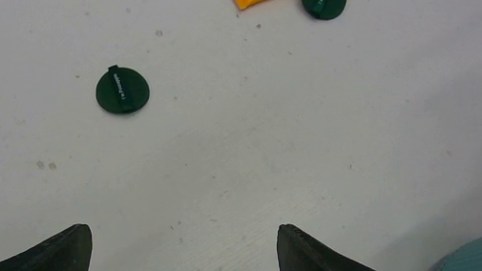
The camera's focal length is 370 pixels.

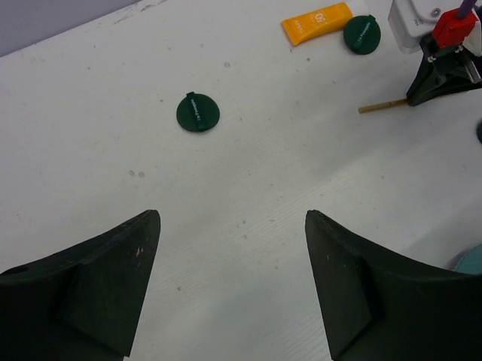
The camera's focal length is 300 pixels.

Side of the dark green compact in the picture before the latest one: left.
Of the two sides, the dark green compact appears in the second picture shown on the right.
